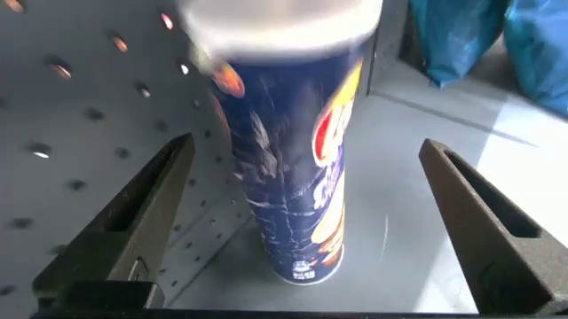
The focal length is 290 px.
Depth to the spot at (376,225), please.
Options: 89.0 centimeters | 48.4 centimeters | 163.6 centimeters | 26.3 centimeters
26.3 centimeters

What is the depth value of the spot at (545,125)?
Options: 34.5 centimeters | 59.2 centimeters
34.5 centimeters

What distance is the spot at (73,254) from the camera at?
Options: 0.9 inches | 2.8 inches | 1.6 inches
2.8 inches

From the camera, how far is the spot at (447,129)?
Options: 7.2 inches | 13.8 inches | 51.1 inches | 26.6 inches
13.8 inches

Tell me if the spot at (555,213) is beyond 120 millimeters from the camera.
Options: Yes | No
Yes

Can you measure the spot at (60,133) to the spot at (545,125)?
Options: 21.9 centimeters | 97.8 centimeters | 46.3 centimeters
46.3 centimeters

